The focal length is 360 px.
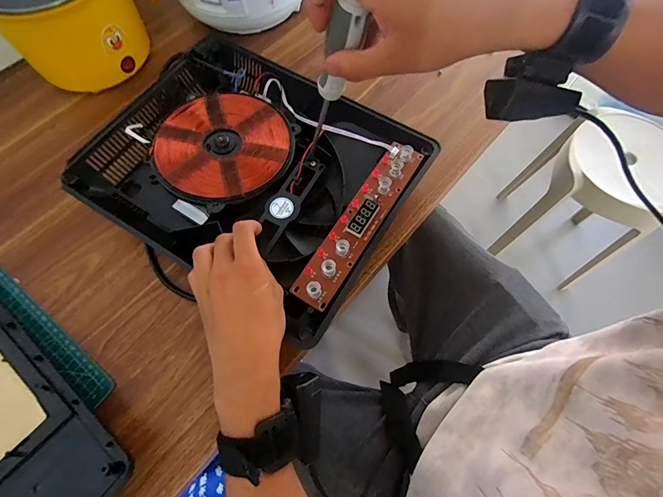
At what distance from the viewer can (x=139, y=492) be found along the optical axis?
32.3 cm

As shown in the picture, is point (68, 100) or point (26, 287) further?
point (68, 100)

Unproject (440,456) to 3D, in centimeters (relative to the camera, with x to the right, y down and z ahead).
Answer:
(10.7, 20.3, 34.8)

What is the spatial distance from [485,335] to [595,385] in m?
0.229

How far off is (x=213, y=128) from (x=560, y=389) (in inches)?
16.99

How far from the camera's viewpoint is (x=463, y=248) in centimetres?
57.6

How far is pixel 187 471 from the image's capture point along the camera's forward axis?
32.9 centimetres

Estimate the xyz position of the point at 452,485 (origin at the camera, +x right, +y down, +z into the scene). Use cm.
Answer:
(10.9, 21.2, 32.0)

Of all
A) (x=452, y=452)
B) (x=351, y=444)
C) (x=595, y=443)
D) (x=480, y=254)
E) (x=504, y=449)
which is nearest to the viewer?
(x=595, y=443)

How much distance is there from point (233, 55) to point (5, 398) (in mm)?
448

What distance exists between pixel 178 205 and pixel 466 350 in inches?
16.61

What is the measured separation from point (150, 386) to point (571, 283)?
119.3 cm

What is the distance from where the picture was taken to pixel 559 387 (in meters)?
0.298

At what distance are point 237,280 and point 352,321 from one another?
86.7 centimetres

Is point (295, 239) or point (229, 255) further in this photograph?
point (295, 239)

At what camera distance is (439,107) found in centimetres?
49.7

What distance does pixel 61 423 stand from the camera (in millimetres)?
314

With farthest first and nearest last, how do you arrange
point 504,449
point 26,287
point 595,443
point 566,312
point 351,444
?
point 566,312 > point 351,444 > point 26,287 > point 504,449 > point 595,443

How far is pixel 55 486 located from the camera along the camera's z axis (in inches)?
11.63

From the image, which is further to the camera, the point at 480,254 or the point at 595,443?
the point at 480,254

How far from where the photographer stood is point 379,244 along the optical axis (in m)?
0.411

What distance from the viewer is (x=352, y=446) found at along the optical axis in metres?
0.471

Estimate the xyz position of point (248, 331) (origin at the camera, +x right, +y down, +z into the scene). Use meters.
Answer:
(-0.065, 0.066, 0.281)
